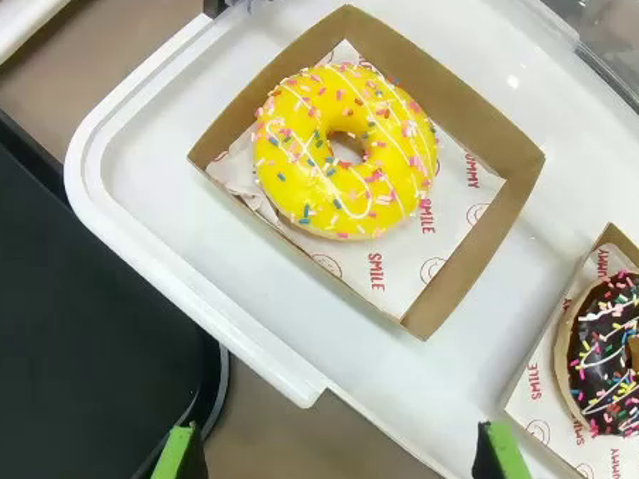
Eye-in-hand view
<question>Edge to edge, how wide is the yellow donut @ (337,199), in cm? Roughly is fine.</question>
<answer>9cm</answer>
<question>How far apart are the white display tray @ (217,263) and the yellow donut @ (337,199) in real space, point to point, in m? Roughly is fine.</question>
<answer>0.07m</answer>
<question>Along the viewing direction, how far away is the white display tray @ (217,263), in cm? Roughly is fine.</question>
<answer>25cm</answer>
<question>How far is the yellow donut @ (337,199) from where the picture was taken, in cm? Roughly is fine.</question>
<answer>23cm</answer>
